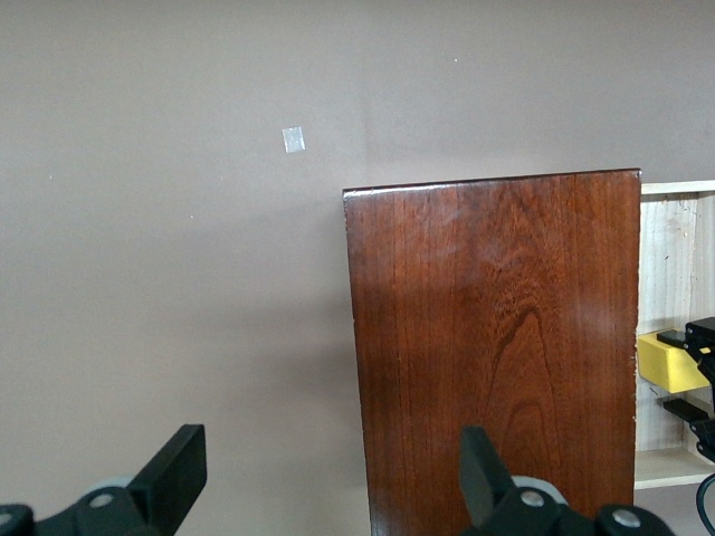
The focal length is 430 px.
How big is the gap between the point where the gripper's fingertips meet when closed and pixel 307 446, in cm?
49.5

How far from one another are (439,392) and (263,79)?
1.411ft

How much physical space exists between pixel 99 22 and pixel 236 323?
1.344ft

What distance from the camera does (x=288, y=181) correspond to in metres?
0.563

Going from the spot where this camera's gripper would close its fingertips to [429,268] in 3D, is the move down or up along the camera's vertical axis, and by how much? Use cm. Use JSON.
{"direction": "up", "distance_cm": 6.6}

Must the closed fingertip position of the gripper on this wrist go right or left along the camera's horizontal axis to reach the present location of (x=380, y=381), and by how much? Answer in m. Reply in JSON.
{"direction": "right", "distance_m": 0.028}

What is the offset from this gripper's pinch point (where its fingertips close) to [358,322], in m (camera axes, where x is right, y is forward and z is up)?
(0.008, 0.213, 0.019)

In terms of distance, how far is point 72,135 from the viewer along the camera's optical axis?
54.6 centimetres

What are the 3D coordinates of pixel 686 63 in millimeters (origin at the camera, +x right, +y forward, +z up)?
(422, 558, 273)

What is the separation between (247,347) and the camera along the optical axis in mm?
594

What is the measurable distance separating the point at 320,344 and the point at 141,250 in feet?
0.881

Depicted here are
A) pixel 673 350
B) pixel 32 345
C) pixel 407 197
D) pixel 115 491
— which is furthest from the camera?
pixel 32 345

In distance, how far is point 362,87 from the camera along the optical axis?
0.549m

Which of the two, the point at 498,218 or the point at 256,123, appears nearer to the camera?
the point at 498,218

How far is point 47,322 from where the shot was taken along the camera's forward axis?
1.903ft

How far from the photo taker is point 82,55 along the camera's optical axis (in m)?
0.532

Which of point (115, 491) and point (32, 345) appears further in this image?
point (32, 345)

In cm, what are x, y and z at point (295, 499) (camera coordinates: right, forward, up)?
(-9.6, 63.0, -33.2)

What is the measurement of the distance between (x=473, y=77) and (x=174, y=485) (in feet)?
1.851

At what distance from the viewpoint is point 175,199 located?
562 mm

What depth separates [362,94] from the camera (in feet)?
1.806

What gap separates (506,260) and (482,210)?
49mm

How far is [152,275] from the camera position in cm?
57.5

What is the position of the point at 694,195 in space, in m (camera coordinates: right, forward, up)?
(0.362, 0.466, 0.084)

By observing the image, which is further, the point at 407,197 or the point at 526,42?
the point at 526,42

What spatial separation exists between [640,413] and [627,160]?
325mm

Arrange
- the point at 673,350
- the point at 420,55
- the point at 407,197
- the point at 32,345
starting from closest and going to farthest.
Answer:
the point at 407,197 → the point at 673,350 → the point at 420,55 → the point at 32,345
